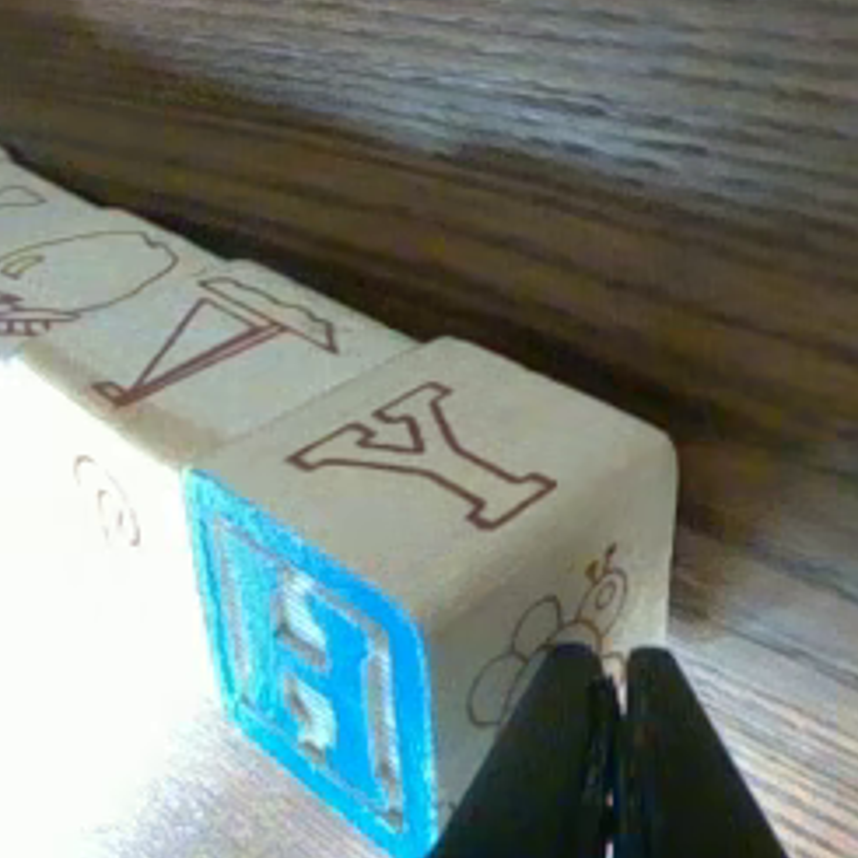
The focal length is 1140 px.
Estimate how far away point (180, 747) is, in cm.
19.9
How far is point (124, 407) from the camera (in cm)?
10.7
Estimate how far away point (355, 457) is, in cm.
9.8
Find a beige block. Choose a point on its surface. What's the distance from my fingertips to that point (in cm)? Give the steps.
Where the fingertips would meet: pixel (600, 701), depth ≈ 9.5 cm
Beige block: pixel (439, 516), depth ≈ 9.1 cm
Forward = object depth − fingertip depth = 9.1 − 9.5 = -0.4 cm
Right of the fingertips ≈ -1.3 cm
Down from the fingertips ≈ -1.6 cm
Total distance = √(forward² + right² + down²) = √((-0.4)² + (-1.3)² + (-1.6)²) = 2.1 cm
